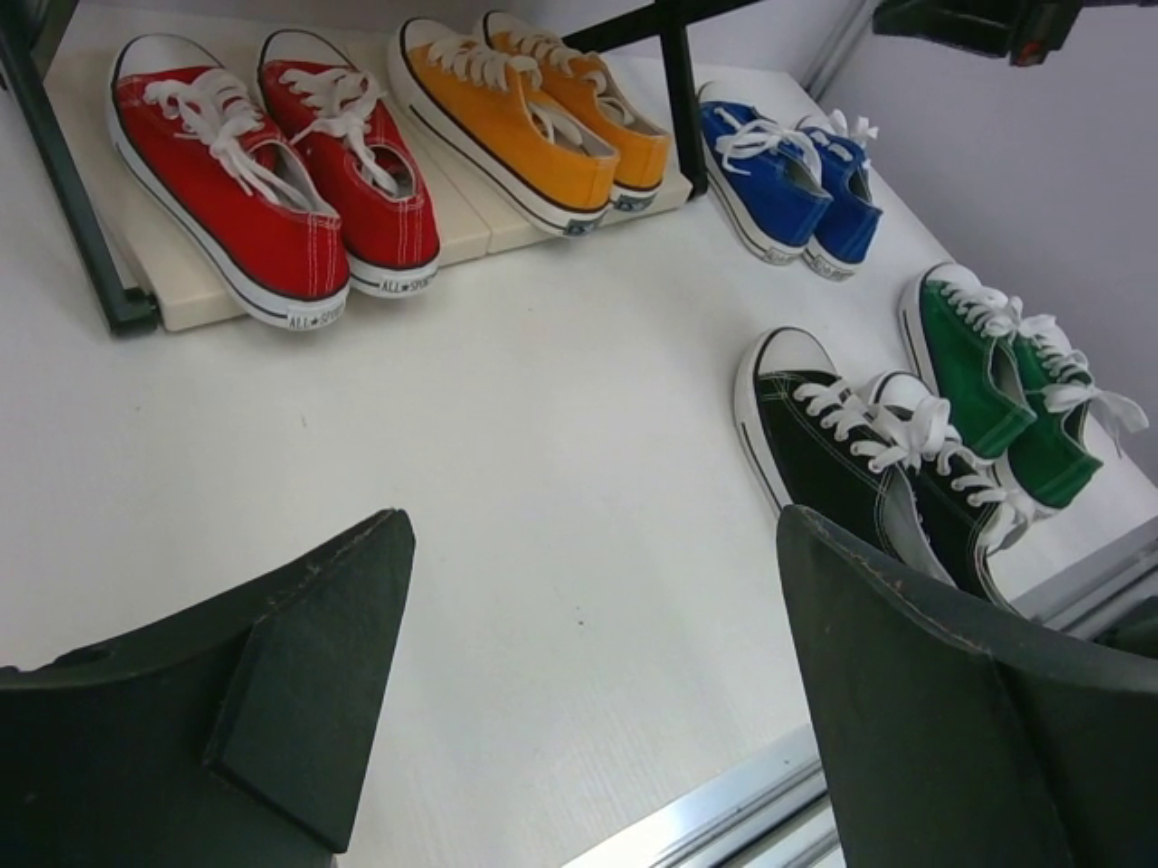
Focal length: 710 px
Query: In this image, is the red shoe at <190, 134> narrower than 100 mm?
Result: Yes.
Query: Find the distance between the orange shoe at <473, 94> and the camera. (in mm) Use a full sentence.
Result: The range from the camera to the orange shoe at <473, 94> is 540 mm.
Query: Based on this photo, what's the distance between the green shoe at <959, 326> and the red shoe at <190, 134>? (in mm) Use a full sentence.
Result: The straight-line distance between the green shoe at <959, 326> and the red shoe at <190, 134> is 620 mm.
